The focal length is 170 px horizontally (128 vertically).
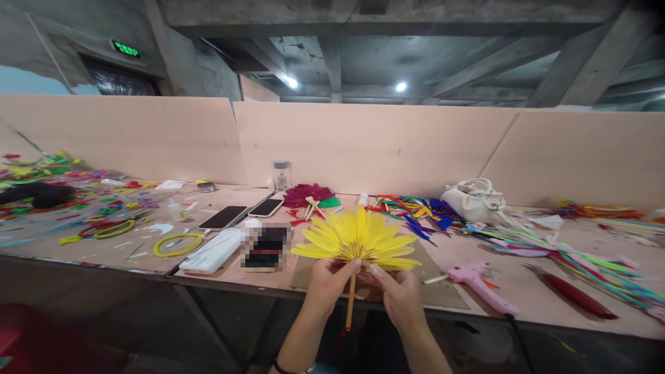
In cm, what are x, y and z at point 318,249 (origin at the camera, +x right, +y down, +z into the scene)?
(-1.5, 14.5, 29.8)

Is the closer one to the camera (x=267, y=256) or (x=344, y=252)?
(x=344, y=252)

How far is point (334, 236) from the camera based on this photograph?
11.99 inches

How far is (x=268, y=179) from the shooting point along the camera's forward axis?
813mm

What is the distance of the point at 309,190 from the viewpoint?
733mm

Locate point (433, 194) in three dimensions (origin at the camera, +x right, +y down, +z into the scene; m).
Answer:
(0.502, 0.033, 0.781)

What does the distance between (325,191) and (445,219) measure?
1.563 ft

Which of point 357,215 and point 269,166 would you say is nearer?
point 357,215

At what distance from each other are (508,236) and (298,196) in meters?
0.72

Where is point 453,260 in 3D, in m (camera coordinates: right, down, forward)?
(0.313, 0.233, 0.409)

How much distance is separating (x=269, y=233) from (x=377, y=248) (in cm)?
30.4

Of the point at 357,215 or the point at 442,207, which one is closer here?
the point at 357,215

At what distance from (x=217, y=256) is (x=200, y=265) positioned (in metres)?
0.03

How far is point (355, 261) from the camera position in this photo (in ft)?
0.93

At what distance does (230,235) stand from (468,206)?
2.536ft

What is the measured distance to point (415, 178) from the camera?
0.74m

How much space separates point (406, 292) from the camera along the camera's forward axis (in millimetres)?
230

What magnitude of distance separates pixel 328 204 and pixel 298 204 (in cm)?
12.5

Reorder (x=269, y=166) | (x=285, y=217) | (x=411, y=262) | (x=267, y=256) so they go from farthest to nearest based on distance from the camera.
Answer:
1. (x=269, y=166)
2. (x=285, y=217)
3. (x=267, y=256)
4. (x=411, y=262)

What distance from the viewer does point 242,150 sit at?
75.7 cm

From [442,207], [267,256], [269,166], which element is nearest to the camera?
[267,256]

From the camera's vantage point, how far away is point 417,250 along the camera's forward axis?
440 mm

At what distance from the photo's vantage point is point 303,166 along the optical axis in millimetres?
764
